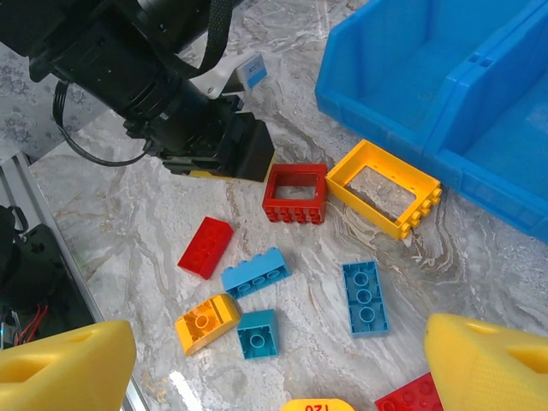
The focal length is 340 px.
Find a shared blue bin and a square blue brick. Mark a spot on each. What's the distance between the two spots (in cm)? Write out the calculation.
Shared blue bin: at (454, 104), depth ≈ 28.6 cm
Square blue brick: at (364, 293), depth ≈ 30.1 cm
Gap in the image plane ≈ 18.2 cm
Depth gap = 30.1 − 28.6 = 1.5 cm
Distance = √(gap in the image plane² + depth gap²) = √(18.2² + 1.5²) = 18.3 cm
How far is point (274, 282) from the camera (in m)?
0.342
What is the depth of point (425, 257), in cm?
32.0
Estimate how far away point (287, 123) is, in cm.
46.1
